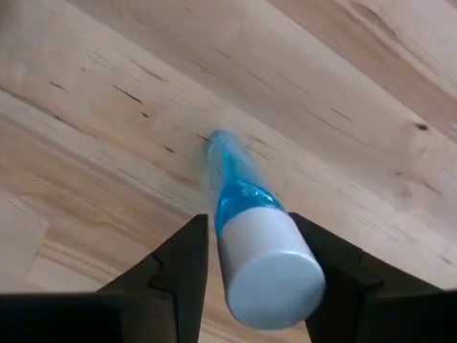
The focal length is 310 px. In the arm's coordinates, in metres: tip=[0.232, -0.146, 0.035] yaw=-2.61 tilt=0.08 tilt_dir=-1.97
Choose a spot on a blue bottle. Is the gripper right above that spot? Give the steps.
Blue bottle: pixel (270, 268)
Where the gripper would land: (251, 223)
Offset right in the image ≈ -0.002 m
Offset up in the image ≈ 0.012 m, ignoring height (the point only appears below the landing spot because of the viewpoint)
Image right, in the arm's axes = (cos(yaw), sin(yaw)) = (cos(-2.61), sin(-2.61)) = (-0.862, -0.507)
Image up, in the arm's axes = (-sin(yaw), cos(yaw)) = (0.507, -0.862)
Move = offset right * image right + offset up * image up = -0.002 * (-0.862, -0.507) + 0.012 * (0.507, -0.862) = (0.008, -0.009) m
Goal = tip + move = (0.232, -0.146) + (0.008, -0.009) = (0.240, -0.155) m
Distance to move = sqrt(0.008^2 + (-0.009)^2) = 0.012 m
Lined up (within 0.02 m)? 0.012 < 0.02, so yes
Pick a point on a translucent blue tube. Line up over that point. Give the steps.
Translucent blue tube: pixel (241, 193)
Where the gripper would land: (251, 223)
Offset right in the image ≈ -0.006 m
Offset up in the image ≈ 0.017 m
Image right, in the arm's axes = (cos(yaw), sin(yaw)) = (cos(-2.61), sin(-2.61)) = (-0.862, -0.507)
Image up, in the arm's axes = (-sin(yaw), cos(yaw)) = (0.507, -0.862)
Move = offset right * image right + offset up * image up = -0.006 * (-0.862, -0.507) + 0.017 * (0.507, -0.862) = (0.014, -0.012) m
Goal = tip + move = (0.232, -0.146) + (0.014, -0.012) = (0.246, -0.158) m
Distance to move = sqrt(0.014^2 + (-0.012)^2) = 0.018 m
Lined up before moving (within 0.02 m)? 0.018 < 0.02, so yes
